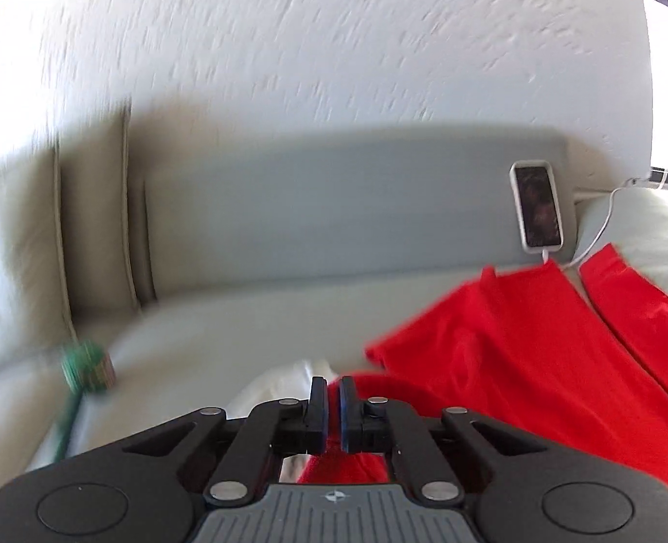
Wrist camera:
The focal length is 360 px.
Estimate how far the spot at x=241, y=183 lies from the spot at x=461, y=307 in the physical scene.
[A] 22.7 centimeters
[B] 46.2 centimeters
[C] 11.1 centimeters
B
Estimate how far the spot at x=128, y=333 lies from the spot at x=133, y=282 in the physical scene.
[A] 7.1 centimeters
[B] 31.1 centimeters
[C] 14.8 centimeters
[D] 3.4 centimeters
C
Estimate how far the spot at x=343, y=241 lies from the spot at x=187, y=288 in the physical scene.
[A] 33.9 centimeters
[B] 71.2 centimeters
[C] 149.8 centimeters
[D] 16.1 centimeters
A
